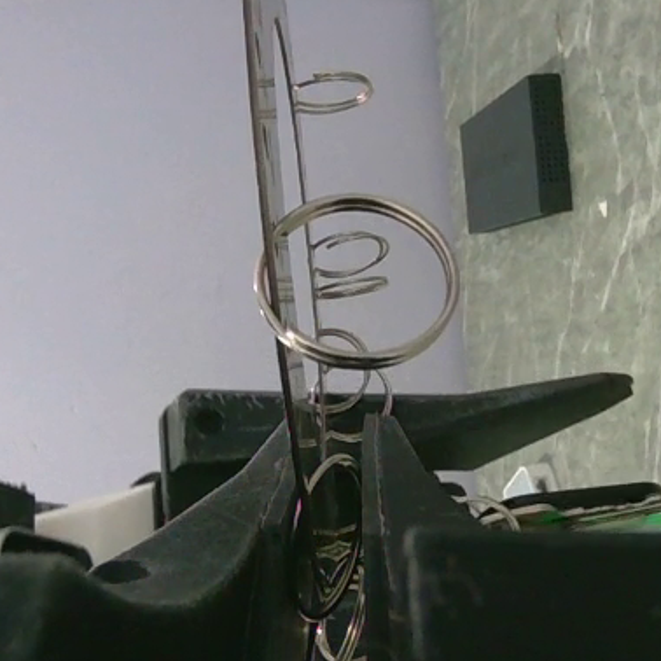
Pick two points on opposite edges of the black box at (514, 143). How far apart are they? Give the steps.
True size: about 10.0 cm
Endpoints: (510, 90), (520, 223)
Apparent size = sqrt((520 - 510)^2 + (223 - 90)^2) = 133 px
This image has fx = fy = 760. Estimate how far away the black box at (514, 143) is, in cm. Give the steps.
Depth = focal length * true size / apparent size = 760 * 10.0 / 133 = 57.1 cm
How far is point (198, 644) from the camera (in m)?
0.046
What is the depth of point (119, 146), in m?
0.770
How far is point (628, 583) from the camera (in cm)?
3.2
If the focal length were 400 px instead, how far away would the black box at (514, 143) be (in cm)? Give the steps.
Depth = focal length * true size / apparent size = 400 * 10.0 / 133 = 30.1 cm
